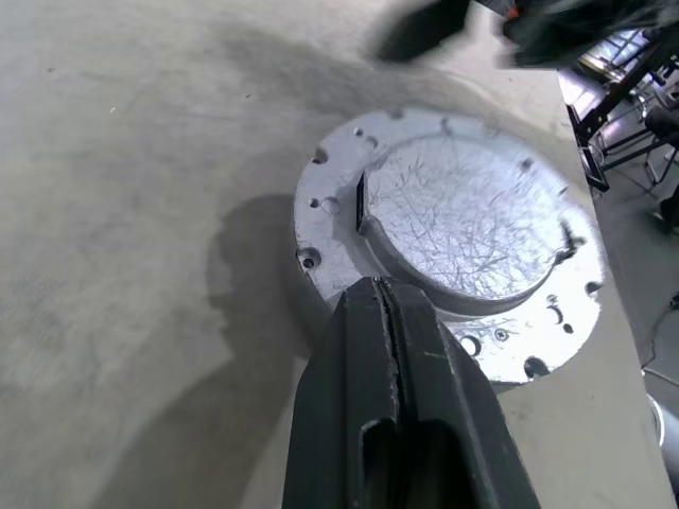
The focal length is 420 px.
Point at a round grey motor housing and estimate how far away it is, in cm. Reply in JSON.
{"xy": [432, 200], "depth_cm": 12.1}
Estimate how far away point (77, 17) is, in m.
0.174
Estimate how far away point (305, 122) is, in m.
0.187
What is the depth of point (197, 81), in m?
0.177
